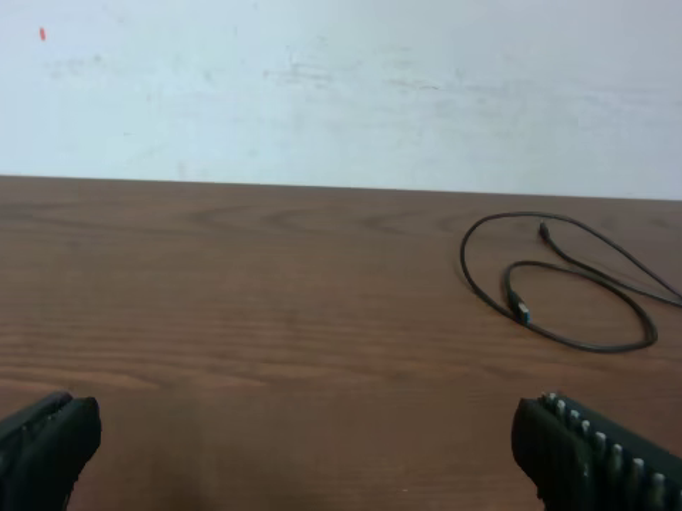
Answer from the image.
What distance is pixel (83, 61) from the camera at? 47.4cm.
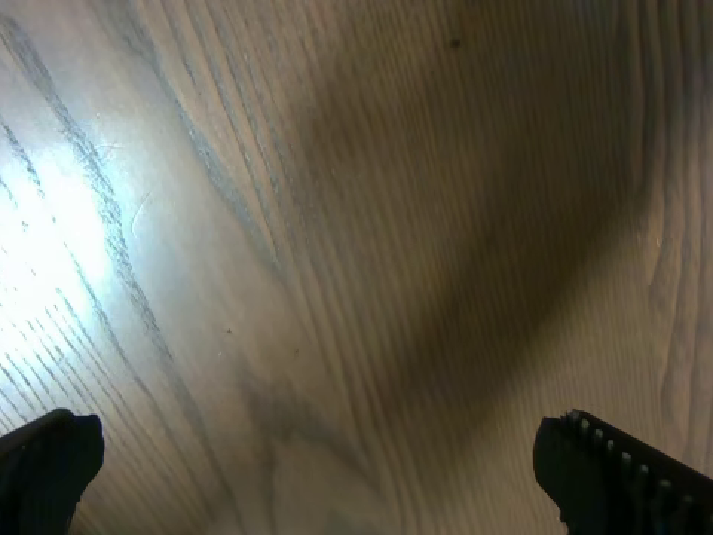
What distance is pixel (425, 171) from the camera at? 22.6cm.
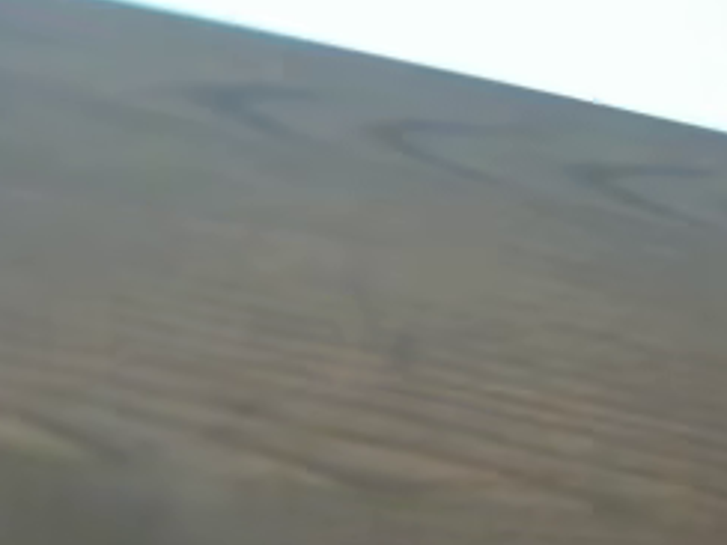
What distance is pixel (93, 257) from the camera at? 37.6cm.
